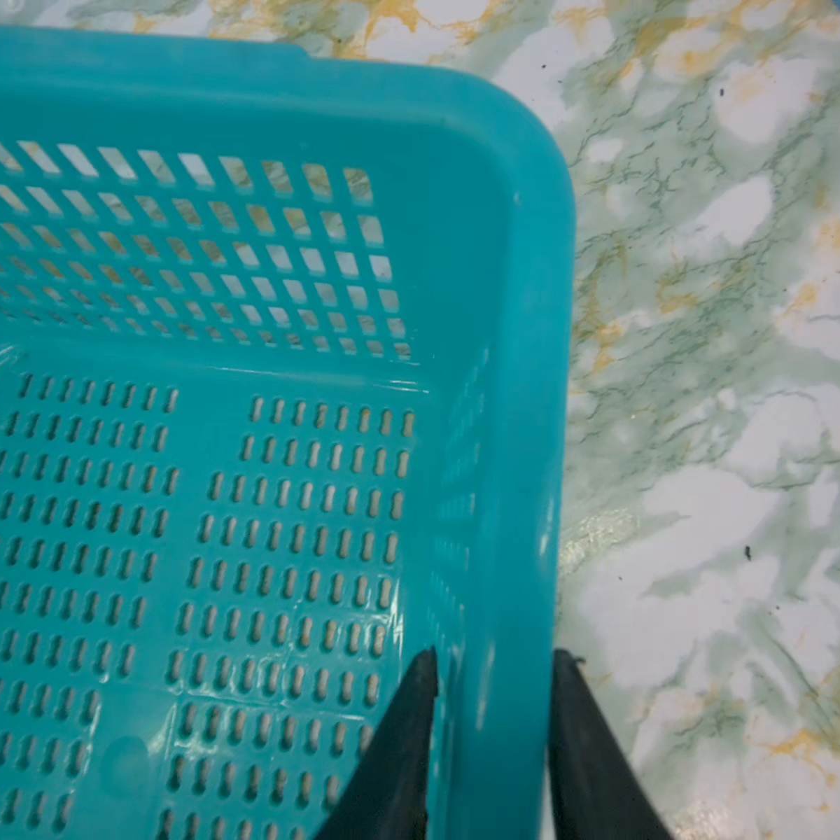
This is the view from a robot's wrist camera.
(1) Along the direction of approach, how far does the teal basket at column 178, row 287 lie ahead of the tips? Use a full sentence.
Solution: In the pointing direction, the distance still to close between the jaws and the teal basket is 3.9 inches.
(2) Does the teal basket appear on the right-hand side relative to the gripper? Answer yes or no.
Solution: no
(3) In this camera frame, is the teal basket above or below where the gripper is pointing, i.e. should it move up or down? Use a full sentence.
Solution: In this camera frame, the fingers aim at the teal basket once they move up.
